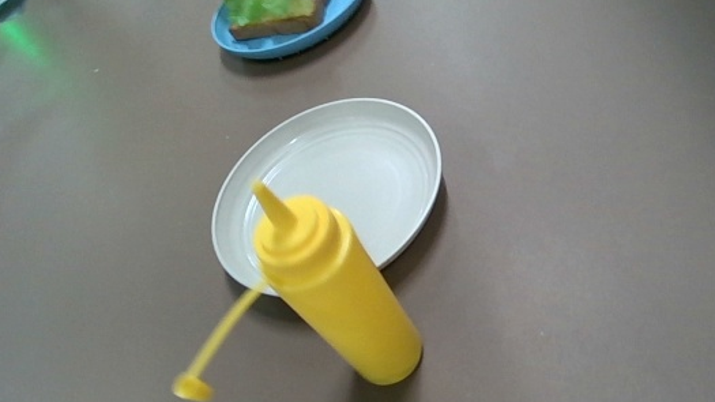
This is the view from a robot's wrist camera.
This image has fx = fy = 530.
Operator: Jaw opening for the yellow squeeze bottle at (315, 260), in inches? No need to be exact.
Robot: 2 in
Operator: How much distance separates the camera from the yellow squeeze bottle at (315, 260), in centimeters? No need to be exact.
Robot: 23 cm
